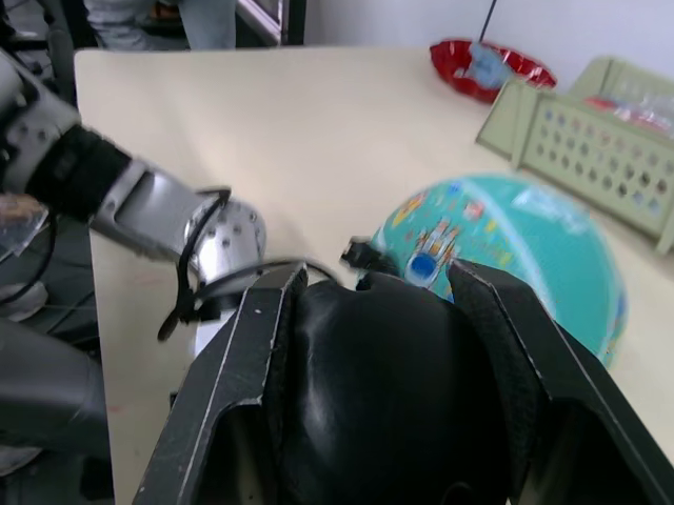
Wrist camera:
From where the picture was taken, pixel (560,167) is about 0.53 m away.
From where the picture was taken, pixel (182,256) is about 0.28 m away.
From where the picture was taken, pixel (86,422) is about 0.46 m away.
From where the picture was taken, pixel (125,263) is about 0.38 m away.
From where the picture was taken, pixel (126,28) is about 1.32 m away.
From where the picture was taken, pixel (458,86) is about 0.72 m away.
